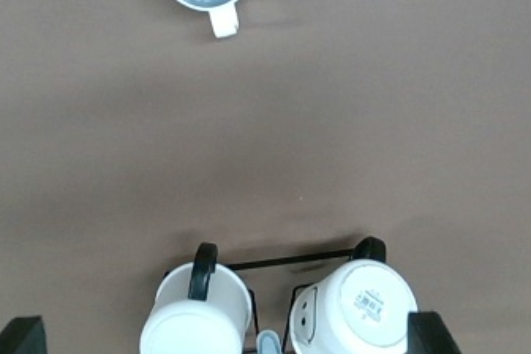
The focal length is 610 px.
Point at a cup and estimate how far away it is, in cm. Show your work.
Position in the image: (198, 321)
Endpoints: (155, 305), (243, 339)
Apparent size = √((243 - 155)² + (339 - 305)²) = 94 px
Physical size ≈ 8.1 cm
Depth = focal length · physical size / apparent size = 610 · 8.1 / 94 = 52.6 cm
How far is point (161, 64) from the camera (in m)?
0.609
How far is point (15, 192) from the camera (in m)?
0.639
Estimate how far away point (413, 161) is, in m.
0.623
